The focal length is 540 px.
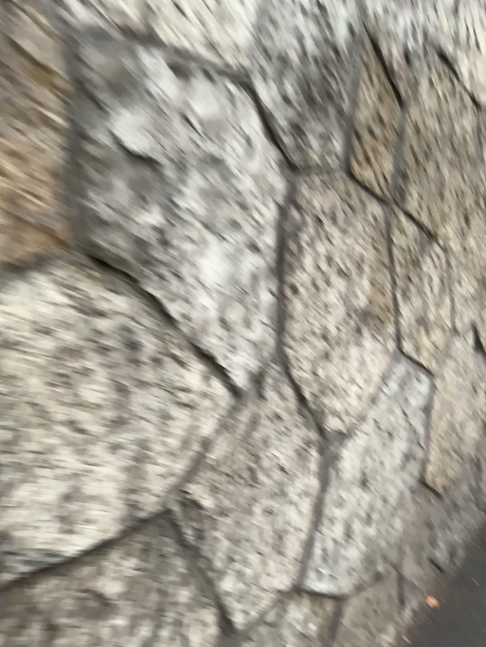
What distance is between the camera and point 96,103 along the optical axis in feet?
2.12

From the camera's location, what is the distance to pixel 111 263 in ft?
2.27

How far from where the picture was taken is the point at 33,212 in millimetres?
600

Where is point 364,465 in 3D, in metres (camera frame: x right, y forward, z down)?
(0.30, 1.32, 0.37)

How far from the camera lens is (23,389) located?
62 centimetres

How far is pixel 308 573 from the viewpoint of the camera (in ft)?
3.94

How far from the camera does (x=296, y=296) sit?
103cm

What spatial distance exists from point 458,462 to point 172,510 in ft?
3.73

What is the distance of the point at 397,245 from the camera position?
133cm

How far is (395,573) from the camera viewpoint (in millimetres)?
1562

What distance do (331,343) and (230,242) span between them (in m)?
0.38

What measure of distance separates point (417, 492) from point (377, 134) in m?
1.05

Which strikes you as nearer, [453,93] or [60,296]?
[60,296]

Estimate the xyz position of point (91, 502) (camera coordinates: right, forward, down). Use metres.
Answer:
(-0.20, 0.72, 0.25)

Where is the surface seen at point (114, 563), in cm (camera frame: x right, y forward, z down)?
(-18, 76, 35)

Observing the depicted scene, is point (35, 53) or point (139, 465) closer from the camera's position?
point (35, 53)

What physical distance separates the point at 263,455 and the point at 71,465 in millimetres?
411

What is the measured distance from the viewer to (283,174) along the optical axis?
37.7 inches

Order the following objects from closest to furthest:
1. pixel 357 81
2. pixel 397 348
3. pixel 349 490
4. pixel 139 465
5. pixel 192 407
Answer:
pixel 139 465, pixel 192 407, pixel 357 81, pixel 349 490, pixel 397 348

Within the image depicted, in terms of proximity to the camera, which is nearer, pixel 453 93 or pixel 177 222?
pixel 177 222

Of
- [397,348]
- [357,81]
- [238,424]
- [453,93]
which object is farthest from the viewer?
[453,93]

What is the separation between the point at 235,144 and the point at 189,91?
120 mm

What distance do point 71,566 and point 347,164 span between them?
34.8 inches
